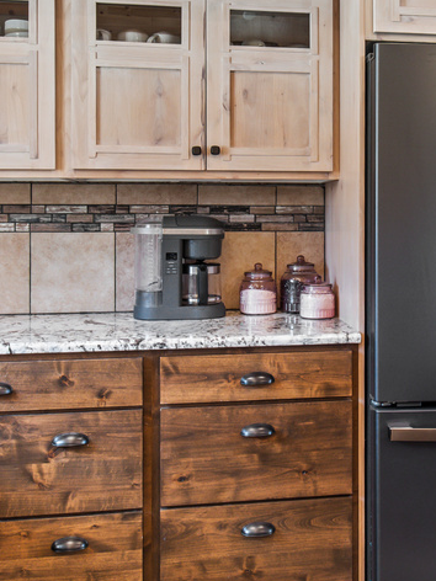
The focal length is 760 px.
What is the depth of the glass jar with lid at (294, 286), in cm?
267.0
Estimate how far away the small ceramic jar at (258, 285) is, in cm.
262.9
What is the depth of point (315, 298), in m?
2.492
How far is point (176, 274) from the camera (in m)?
2.455
